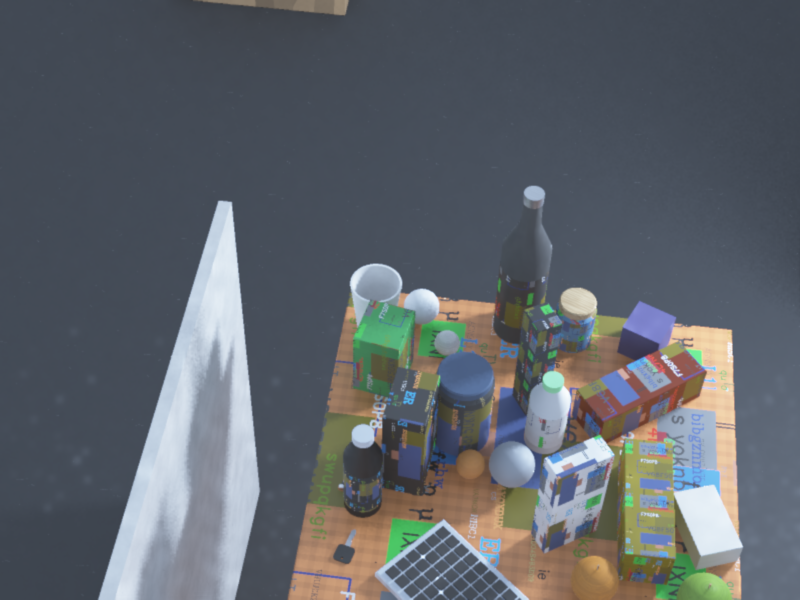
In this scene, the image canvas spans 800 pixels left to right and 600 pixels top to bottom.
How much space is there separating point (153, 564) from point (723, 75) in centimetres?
234.9

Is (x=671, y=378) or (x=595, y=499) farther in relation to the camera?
(x=671, y=378)

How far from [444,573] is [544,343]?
14.02 inches

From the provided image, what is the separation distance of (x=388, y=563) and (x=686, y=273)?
1.524 meters

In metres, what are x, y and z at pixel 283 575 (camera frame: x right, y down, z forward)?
(-0.226, 0.533, 2.688)

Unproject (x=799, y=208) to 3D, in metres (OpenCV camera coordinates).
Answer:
(0.971, -0.222, 3.376)

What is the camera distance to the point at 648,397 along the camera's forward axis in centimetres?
206.9

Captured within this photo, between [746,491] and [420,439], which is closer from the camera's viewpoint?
[420,439]

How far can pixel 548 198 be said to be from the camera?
11.085 feet

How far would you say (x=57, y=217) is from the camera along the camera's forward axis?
10.824ft

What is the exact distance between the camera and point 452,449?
6.739ft

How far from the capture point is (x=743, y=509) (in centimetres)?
281.0

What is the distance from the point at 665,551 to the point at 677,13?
2.317 m

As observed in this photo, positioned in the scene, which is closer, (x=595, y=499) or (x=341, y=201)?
(x=595, y=499)

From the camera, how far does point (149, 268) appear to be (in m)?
3.200

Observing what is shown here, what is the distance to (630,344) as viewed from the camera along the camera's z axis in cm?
217.8

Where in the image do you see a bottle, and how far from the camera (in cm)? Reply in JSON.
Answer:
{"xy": [547, 414], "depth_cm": 200.2}

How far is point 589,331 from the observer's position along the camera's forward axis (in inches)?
85.43
